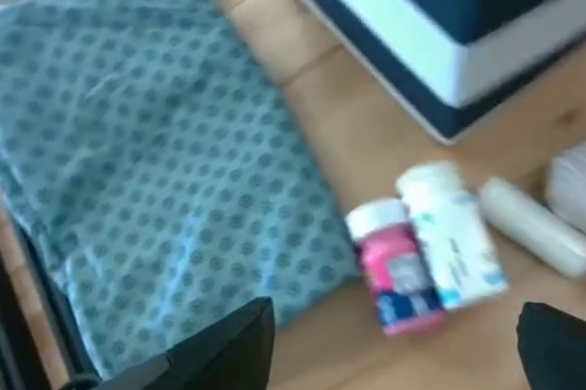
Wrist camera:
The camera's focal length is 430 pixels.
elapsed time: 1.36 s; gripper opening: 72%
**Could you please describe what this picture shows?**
The picture shows a blue-green patterned cloth, a pink bottle and a white bottle with white caps, a white cylindrical object, and part of a dark and white object on a wooden surface, with dark gripper fingers at the lower edge.

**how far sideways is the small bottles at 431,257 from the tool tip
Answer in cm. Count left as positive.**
-3.3

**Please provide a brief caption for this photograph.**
Small bottles beside a patterned cloth

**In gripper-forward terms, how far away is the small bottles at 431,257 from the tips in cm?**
13.4

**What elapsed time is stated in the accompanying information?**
1.36 s

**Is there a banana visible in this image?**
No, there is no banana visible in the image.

